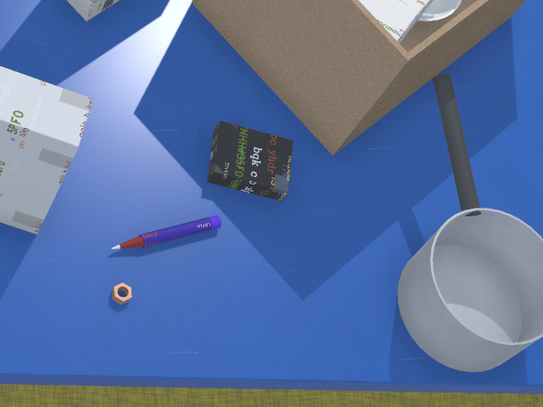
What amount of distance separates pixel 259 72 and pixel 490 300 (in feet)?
1.295

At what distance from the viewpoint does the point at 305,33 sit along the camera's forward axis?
1.641 metres

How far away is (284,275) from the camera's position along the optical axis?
1630 mm

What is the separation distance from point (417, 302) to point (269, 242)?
7.21 inches

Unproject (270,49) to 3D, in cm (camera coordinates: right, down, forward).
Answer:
(-0.2, -18.4, 170.2)

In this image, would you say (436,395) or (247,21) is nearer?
(247,21)

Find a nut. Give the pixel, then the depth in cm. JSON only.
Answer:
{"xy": [123, 288], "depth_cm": 154.6}

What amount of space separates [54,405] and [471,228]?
85.7 centimetres

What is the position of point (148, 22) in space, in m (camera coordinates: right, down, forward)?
(-0.149, -0.220, 1.724)

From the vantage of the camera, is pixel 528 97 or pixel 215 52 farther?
pixel 528 97

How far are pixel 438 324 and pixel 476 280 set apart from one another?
0.450 feet

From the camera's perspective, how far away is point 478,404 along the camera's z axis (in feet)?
8.258

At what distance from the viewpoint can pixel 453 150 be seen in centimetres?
166.3

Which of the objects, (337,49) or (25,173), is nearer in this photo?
(25,173)

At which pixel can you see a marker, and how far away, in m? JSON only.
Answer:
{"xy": [172, 232], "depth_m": 1.587}

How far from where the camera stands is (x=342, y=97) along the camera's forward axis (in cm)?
165.6

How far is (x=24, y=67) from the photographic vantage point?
1.635 metres

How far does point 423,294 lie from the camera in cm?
160.4

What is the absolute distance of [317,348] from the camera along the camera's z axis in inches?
63.05
